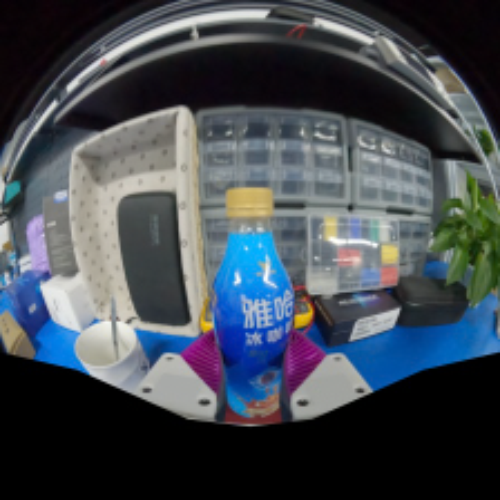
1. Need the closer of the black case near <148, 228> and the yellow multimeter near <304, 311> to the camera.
The black case.
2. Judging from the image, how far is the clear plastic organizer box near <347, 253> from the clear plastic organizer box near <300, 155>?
Around 7.4 inches.
